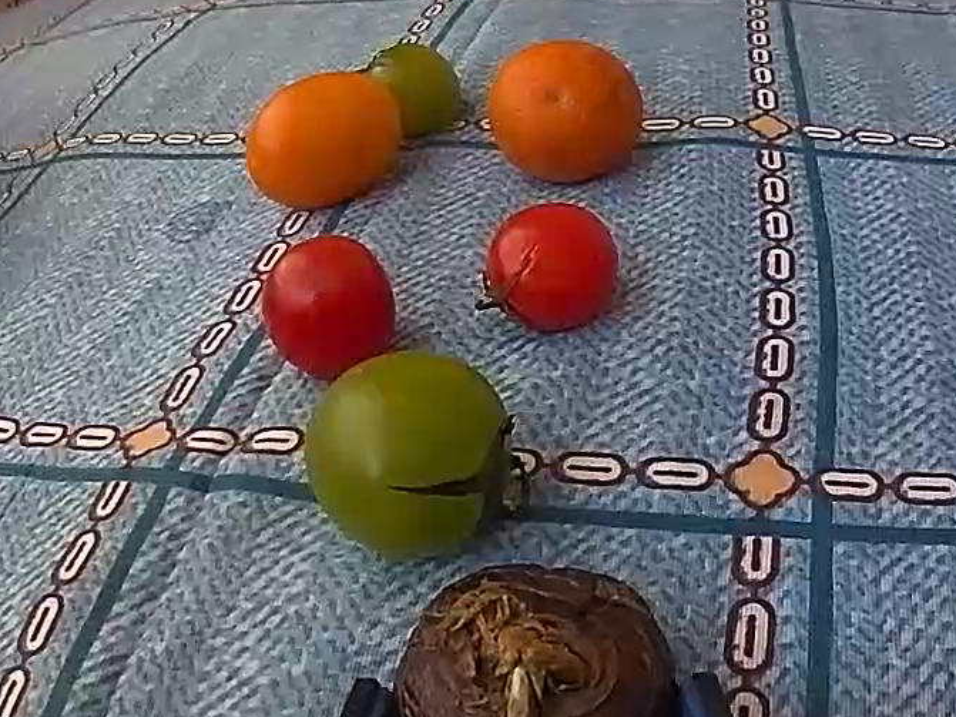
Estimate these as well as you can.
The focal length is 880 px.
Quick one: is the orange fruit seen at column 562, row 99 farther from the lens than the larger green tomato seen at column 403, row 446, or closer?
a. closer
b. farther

b

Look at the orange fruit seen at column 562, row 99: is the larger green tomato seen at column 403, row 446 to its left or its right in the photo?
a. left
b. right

a

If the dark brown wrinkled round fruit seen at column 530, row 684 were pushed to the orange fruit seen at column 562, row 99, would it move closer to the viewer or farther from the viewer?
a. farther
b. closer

a

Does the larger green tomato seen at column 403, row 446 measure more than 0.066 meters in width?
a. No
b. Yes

a

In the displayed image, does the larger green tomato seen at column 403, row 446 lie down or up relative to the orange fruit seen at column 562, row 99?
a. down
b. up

a

